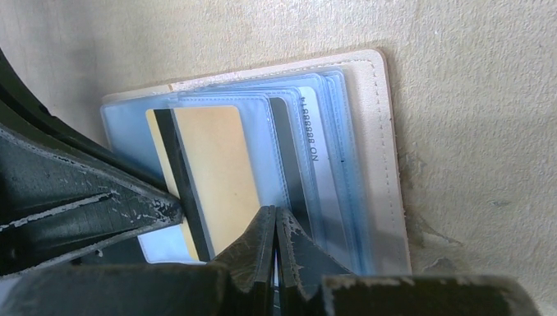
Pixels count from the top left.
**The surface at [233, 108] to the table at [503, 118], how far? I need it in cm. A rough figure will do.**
9 centimeters.

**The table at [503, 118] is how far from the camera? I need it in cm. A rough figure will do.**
10 centimeters.

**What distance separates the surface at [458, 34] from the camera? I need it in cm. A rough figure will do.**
10 centimeters.

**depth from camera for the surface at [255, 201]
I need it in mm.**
158 millimeters.

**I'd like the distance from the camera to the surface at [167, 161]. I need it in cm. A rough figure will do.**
18 centimeters.

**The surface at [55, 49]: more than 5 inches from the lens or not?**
Yes.

